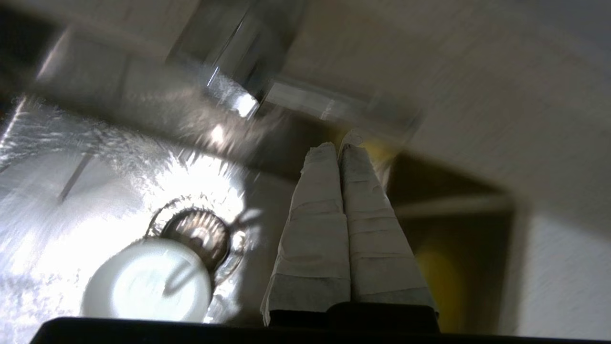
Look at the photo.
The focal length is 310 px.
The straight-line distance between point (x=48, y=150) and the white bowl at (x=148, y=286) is 190 millimetres.
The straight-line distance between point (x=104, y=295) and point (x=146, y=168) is 147 millimetres.
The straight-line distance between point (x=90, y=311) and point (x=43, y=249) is 86 millimetres.
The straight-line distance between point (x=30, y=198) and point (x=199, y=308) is 220 millimetres.
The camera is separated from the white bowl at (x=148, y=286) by 346 millimetres.
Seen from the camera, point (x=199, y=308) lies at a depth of 354 millimetres.
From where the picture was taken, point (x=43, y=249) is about 334 millimetres away.
